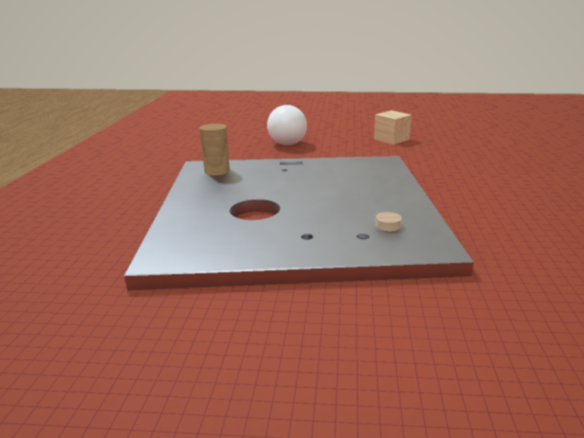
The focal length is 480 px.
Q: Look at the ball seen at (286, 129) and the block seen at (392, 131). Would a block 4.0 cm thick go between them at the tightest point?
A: yes
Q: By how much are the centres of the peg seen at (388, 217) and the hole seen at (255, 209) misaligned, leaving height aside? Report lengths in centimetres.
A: 9.8
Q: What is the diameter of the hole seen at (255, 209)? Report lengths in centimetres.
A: 3.7
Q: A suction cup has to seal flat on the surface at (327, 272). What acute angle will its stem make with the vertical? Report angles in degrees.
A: 89
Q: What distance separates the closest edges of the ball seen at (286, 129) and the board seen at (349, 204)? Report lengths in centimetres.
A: 5.9
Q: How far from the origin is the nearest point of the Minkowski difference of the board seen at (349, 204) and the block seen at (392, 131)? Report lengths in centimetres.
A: 7.1
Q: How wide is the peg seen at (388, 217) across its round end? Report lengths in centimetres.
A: 1.7
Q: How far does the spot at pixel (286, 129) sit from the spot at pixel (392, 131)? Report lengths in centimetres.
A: 11.8
